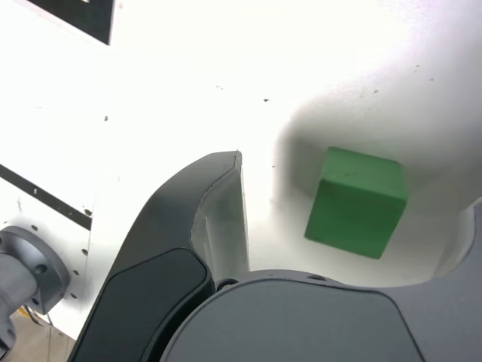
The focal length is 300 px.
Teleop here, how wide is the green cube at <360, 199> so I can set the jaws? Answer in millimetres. That'd be about 39 millimetres.
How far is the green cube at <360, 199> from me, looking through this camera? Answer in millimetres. Around 137 millimetres.
